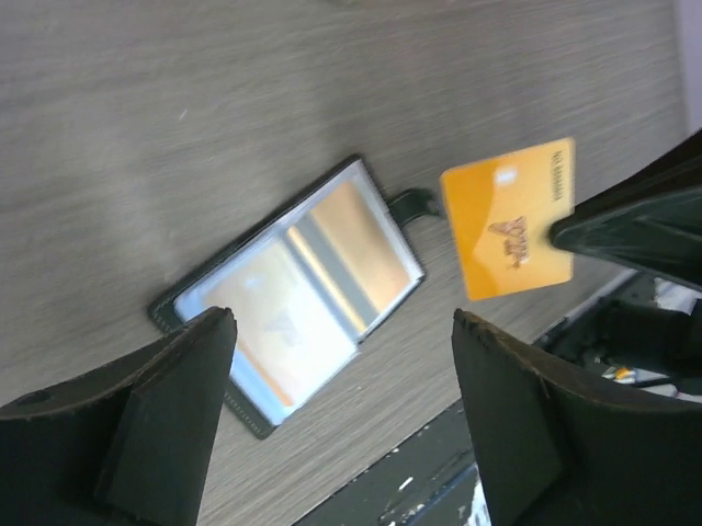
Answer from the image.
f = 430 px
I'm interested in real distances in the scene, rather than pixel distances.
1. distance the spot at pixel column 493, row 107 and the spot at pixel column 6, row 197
Approximately 32.1cm.
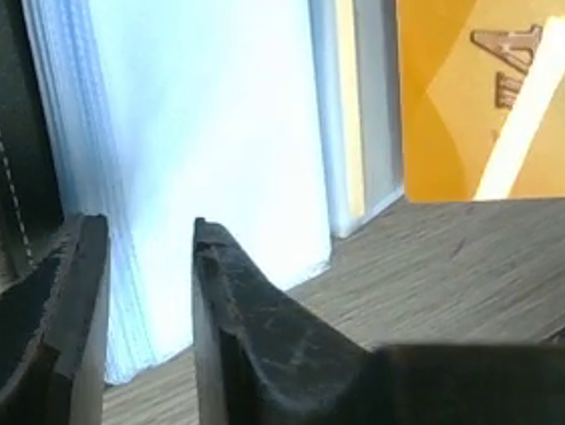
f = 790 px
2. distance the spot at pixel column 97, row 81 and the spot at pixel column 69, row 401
Approximately 6.3cm.
